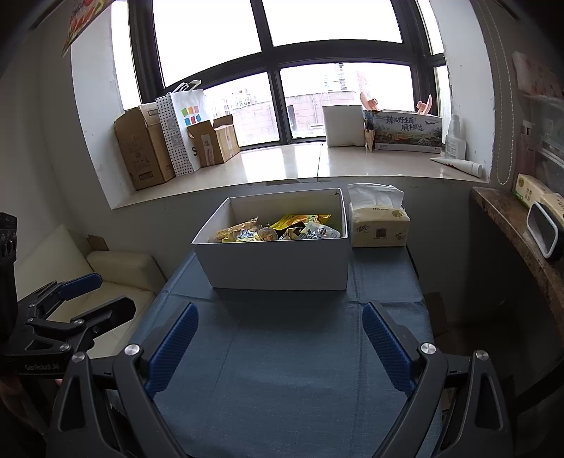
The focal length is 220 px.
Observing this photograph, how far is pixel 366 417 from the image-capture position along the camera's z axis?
19.8 cm

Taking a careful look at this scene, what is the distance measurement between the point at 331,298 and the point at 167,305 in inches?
13.87

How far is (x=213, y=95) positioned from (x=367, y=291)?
1162 millimetres

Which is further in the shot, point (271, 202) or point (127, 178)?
point (127, 178)

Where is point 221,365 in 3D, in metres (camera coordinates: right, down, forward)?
(-0.093, 0.197, 0.304)

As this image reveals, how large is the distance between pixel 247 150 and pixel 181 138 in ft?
1.217

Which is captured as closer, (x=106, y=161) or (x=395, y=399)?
(x=395, y=399)

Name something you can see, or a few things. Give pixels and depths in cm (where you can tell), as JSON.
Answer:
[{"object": "white open box", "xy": [275, 262], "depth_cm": 37.7}, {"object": "cream sofa", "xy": [116, 275], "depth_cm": 92.6}, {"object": "blue-clothed table", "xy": [282, 352], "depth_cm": 31.0}, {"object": "tissue pack", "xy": [379, 226], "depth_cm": 43.2}, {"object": "stone shelf", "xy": [522, 233]}]

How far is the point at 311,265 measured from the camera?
367mm

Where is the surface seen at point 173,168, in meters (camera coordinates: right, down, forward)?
(-0.487, -0.350, 0.884)

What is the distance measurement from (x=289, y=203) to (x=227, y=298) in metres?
0.267

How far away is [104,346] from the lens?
24.43 inches

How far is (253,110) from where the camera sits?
3.159 ft

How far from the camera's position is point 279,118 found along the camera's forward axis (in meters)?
0.943

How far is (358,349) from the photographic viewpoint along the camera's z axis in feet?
0.942

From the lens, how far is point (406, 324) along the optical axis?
0.298 meters

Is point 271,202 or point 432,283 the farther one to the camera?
point 432,283

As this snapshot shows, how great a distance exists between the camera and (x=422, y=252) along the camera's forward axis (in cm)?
58.5
